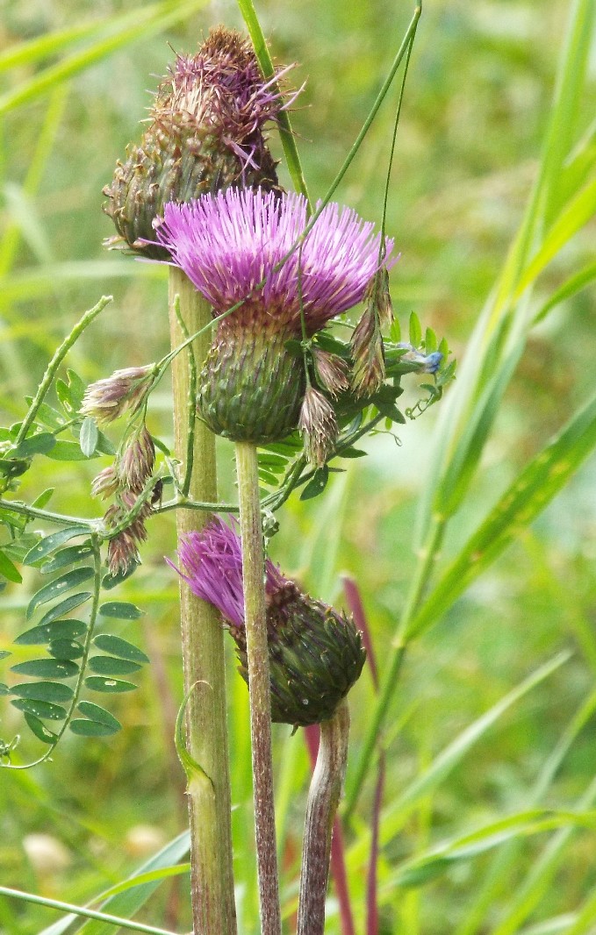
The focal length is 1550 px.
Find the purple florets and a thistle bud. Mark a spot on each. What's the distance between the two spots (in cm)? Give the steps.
Purple florets: at (262, 245), depth ≈ 20.0 cm
Thistle bud: at (197, 138), depth ≈ 21.0 cm
Offset in the image plane ≈ 1.8 cm
Depth offset = 21.0 - 20.0 = 1.0 cm
Straight-line distance = √(offset in the image plane² + depth offset²) = √(1.8² + 1.0²) = 2.1 cm
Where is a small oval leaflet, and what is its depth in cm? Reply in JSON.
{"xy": [52, 632], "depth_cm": 21.8}
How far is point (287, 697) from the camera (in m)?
0.217
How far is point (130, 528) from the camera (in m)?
0.213
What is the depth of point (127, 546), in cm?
21.4
